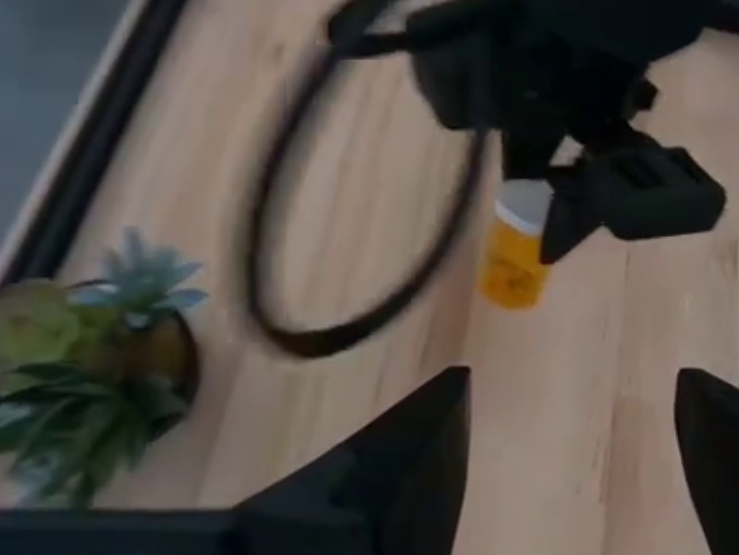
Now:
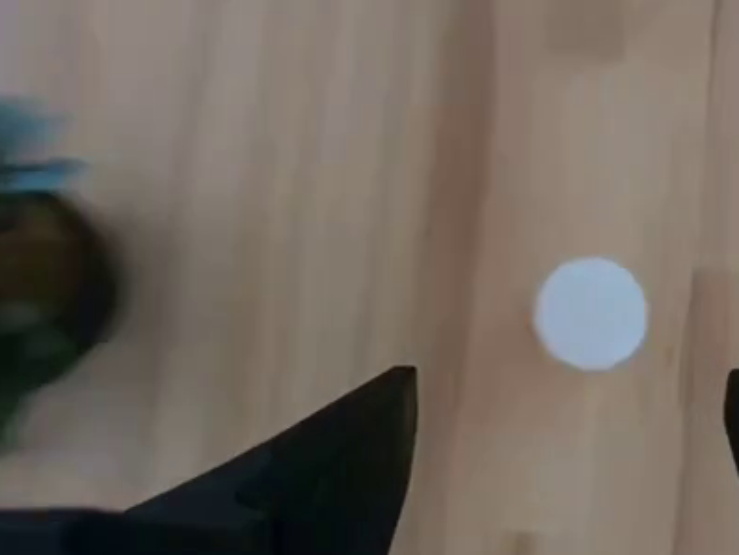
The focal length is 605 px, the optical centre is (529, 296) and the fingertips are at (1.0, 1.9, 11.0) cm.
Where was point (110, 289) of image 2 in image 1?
[196, 382]
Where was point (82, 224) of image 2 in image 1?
[190, 336]
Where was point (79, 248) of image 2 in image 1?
[186, 350]
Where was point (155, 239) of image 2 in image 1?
[226, 354]
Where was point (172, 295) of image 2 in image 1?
[231, 395]
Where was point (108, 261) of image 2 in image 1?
[198, 364]
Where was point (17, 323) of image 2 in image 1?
[157, 385]
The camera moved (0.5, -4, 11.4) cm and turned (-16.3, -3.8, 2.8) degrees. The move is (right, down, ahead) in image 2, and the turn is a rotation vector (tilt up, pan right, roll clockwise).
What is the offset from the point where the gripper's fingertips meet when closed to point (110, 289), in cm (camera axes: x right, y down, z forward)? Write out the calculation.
In image 1: (196, 382)
Lens distortion: small
Corrected for the turn = (196, 382) rotated by (16.3, 3.8, -2.8) degrees = (248, 223)
Shift in x = 248 - 110 = 138 px
Pixels from centre = 248 - 529 = -281 px
Depth = (focal length * move right - pixels from centre * move ahead) / shift = (605 * 0.5 - (-281) * 11.4) / 138 = (302.5 - (-3203.4)) / 138 = 3505.9 / 138 = 25.4 cm
Right of the camera ≈ -17.8 cm
Down from the camera ≈ -0.3 cm
From the fingertips = (right, down, depth) - fingertips = (-17.8, -0.3, 25.4) - (1.0, 1.9, 11.0) = (-18.8, -2.2, 14.4) cm
Is that point where the fingertips would close? no
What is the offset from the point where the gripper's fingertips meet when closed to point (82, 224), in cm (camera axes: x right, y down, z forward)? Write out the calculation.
In image 1: (190, 336)
Lens distortion: small
Corrected for the turn = (190, 336) rotated by (16.3, 3.8, -2.8) degrees = (234, 179)
Shift in x = 234 - 82 = 152 px
Pixels from centre = 234 - 529 = -295 px
Depth = (focal length * move right - pixels from centre * move ahead) / shift = (605 * 0.5 - (-295) * 11.4) / 152 = (302.5 - (-3363)) / 152 = 3665.5 / 152 = 24.1 cm
Right of the camera ≈ -18.0 cm
Down from the camera ≈ -2.9 cm
From the fingertips = (right, down, depth) - fingertips = (-18.0, -2.9, 24.1) - (1.0, 1.9, 11.0) = (-19.0, -4.8, 13.1) cm
Is that point where the fingertips would close? no
